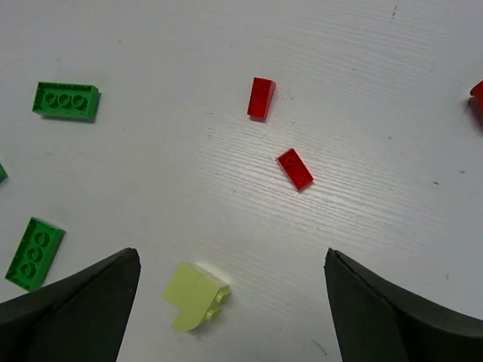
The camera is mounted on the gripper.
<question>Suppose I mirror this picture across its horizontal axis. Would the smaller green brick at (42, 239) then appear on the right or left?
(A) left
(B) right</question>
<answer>A</answer>
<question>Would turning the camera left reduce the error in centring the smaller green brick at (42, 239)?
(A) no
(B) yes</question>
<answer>B</answer>
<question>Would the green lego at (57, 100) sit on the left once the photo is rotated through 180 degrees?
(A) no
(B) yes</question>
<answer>A</answer>
